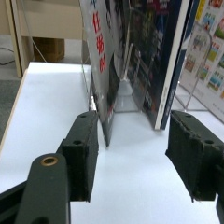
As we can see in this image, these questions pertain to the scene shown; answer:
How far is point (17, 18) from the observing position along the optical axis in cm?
136.2

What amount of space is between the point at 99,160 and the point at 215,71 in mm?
240

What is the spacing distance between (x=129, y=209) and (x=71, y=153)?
0.145 metres

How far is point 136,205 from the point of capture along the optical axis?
0.195 meters

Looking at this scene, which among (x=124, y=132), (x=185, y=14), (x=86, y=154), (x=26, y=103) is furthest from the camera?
(x=26, y=103)

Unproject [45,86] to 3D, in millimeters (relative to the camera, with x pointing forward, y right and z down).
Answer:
(347, -114, -44)

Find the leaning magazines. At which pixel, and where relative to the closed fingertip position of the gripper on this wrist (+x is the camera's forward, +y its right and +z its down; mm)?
(153, 61), offset (154, 42, -73)

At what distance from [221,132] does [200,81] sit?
10.2cm

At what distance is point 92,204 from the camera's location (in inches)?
7.49

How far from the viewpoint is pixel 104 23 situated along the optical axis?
8.12 inches

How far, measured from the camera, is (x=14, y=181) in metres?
0.198

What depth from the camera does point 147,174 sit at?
0.738 ft

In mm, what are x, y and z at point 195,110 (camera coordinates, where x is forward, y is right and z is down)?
(341, 142, -2)

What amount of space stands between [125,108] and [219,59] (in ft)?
0.559

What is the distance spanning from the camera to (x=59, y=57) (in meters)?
1.933

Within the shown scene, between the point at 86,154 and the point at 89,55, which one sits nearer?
the point at 86,154

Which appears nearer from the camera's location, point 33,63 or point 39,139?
point 39,139

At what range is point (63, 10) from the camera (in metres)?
1.384
